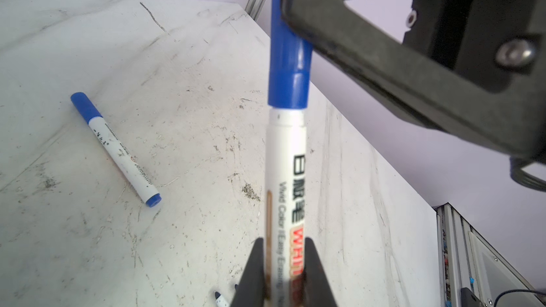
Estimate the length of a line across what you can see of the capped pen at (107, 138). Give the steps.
Real size ≈ 14.0 cm
Edges: (75, 93), (156, 204)
Apparent size = sqrt((156 - 75)^2 + (204 - 93)^2) = 137 px
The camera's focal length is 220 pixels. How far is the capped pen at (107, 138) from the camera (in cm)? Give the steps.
Distance from the camera = focal length * real size / apparent size = 220 * 14.0 / 137 = 22.5 cm
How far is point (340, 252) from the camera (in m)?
0.305
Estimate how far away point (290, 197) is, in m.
0.064
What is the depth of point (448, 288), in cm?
39.7
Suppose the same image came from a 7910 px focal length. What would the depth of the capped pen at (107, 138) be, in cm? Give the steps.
Distance from the camera = focal length * real size / apparent size = 7910 * 14.0 / 137 = 808.3 cm
